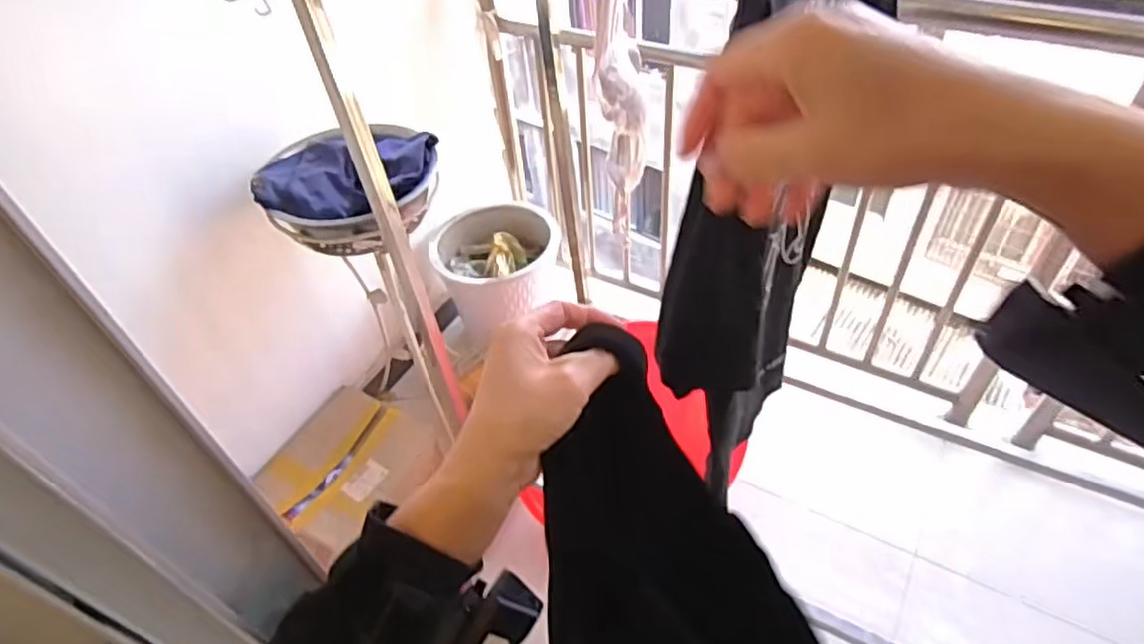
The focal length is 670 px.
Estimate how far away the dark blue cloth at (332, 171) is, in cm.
124.0
